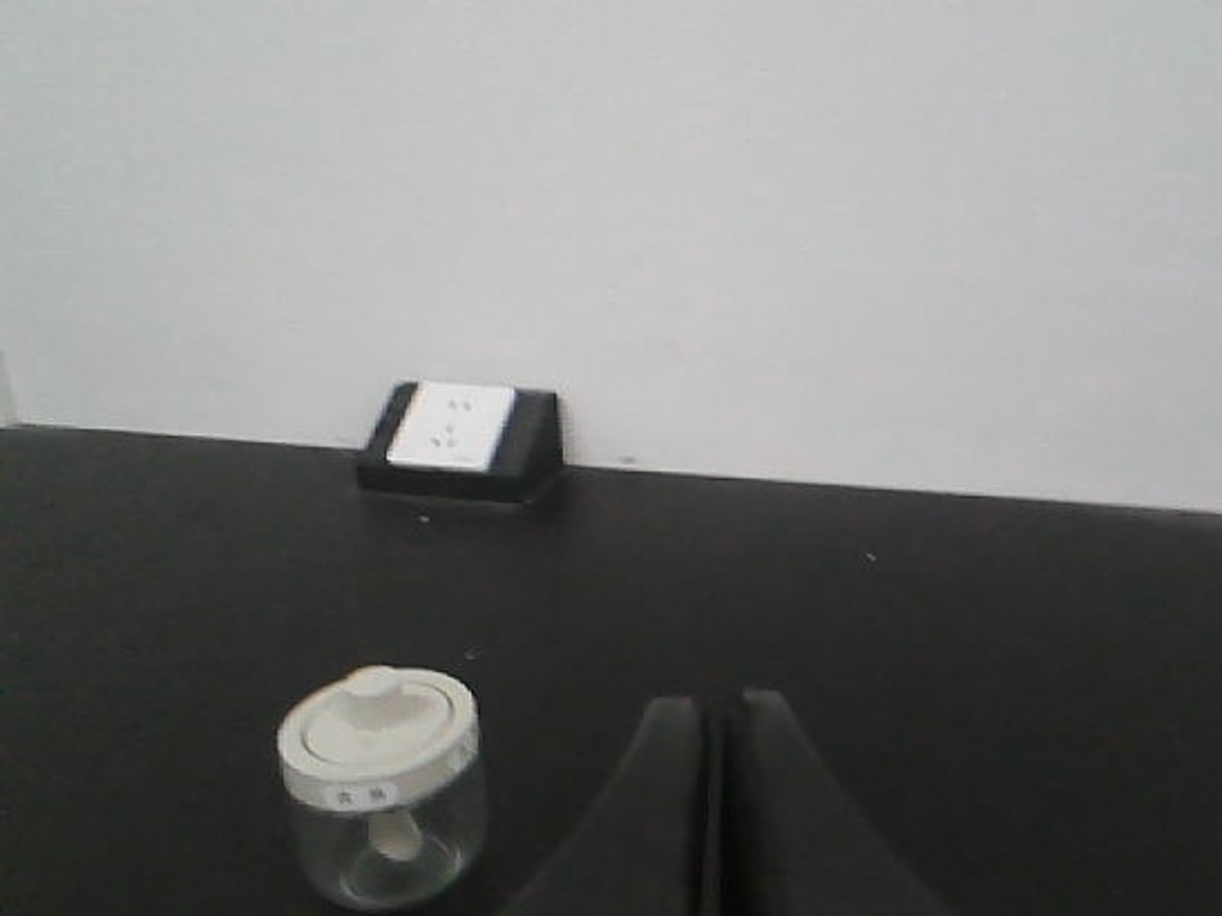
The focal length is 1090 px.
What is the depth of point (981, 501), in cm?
85.4
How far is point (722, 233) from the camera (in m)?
0.832
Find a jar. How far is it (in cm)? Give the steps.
Pixel: (380, 749)
Edge pixels: (368, 669), (402, 905)
Size in the image = sqrt((402 - 368)**2 + (905 - 669)**2) = 238 px
Physical size ~ 10.3 cm
Distance = focal length * physical size / size in the image = 1090 * 10.3 / 238 = 47.2 cm
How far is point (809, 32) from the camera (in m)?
0.758
